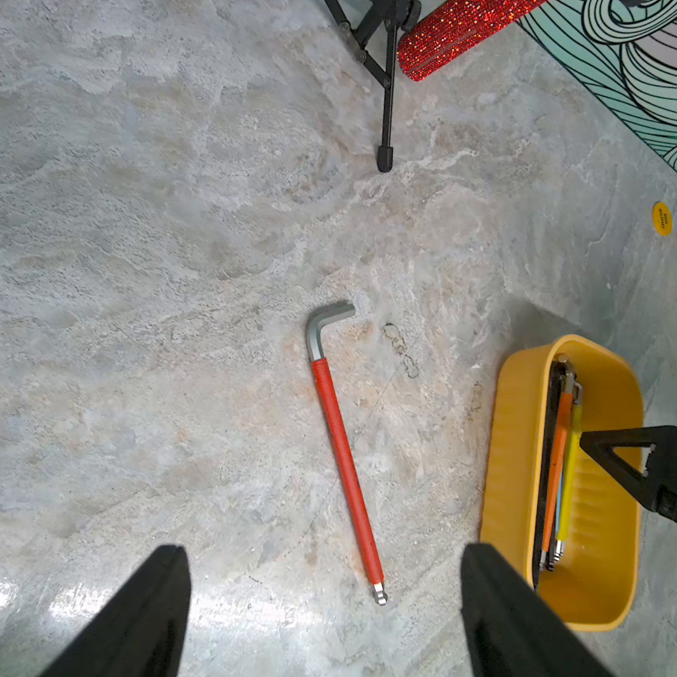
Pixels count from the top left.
What vertical jog, in the gripper frame, puts the fingertips in line with the black tripod? Report lengths in meters. Roughly is fine. Tell me briefly.
Jog 0.16 metres up.
Left of the end effector or right of it, where's the black tripod? Tell me briefly.
Right, as far as I can tell.
how far ahead along the gripper direction is the black tripod
Report lengths in meters. Roughly is fine. Tell me briefly.
Roughly 0.34 metres ahead of the tips.
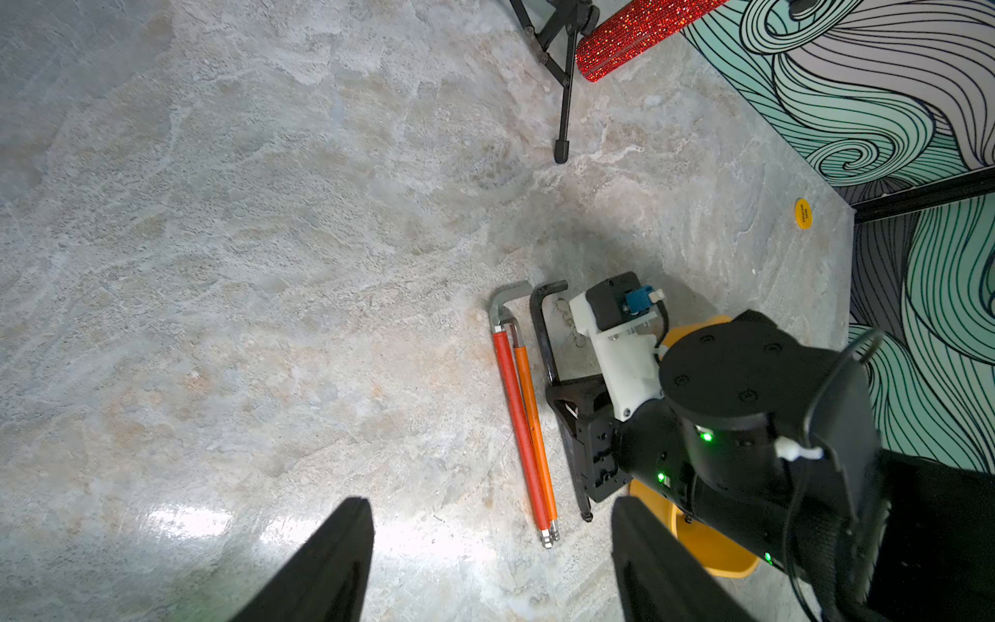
What vertical jog, in the gripper frame, puts the fingertips in line with the red glitter microphone? Report lengths in meters. Roughly is fine. Tell me briefly.
Jog 0.16 metres up.
Left of the end effector or right of it, where's the red glitter microphone? Tell me briefly.
Right, as far as I can tell.
how far ahead along the gripper direction is the red glitter microphone
Report lengths in meters. Roughly is fine. Tell me briefly.
Roughly 0.30 metres ahead of the tips.
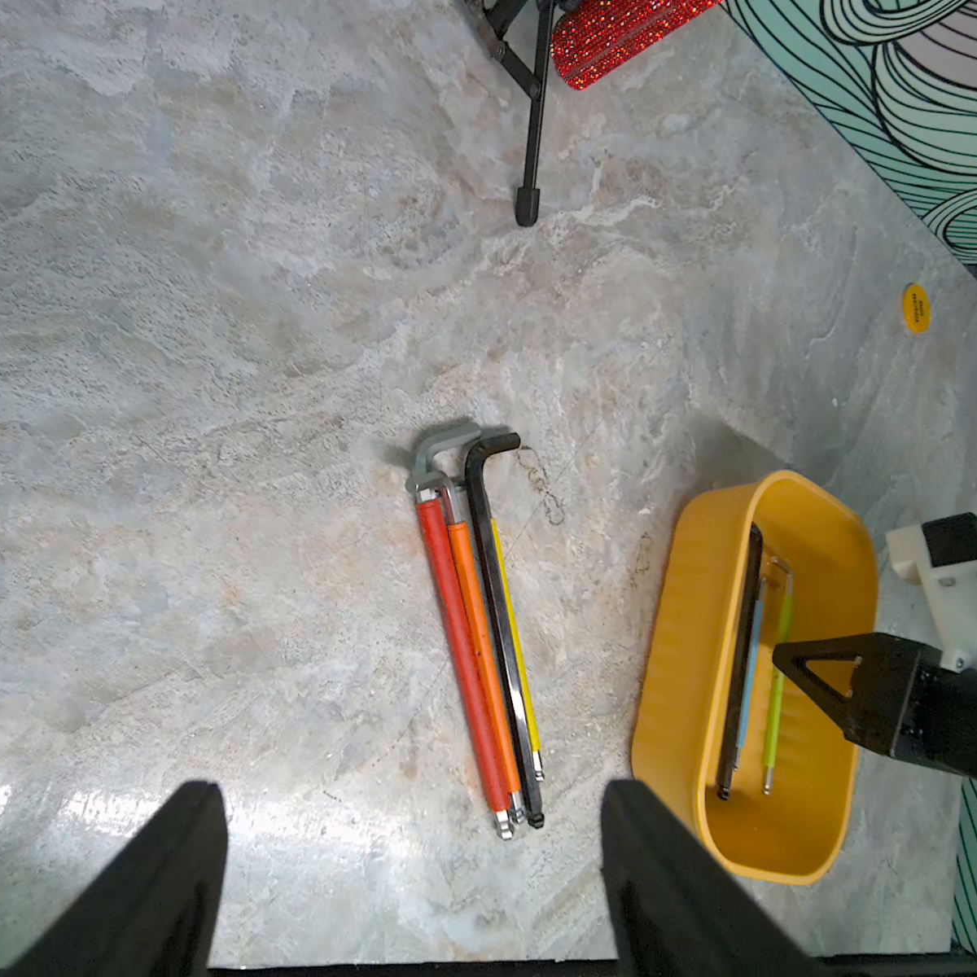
What vertical jog, in the gripper frame, puts the fingertips in line with the red glitter microphone? Report lengths in meters. Roughly is fine. Tell me briefly.
Jog 0.16 metres up.
Left of the end effector or right of it, where's the red glitter microphone? Tell me briefly.
Right, as far as I can tell.
how far ahead along the gripper direction is the red glitter microphone
Report lengths in meters. Roughly is fine. Tell me briefly.
Roughly 0.33 metres ahead of the tips.
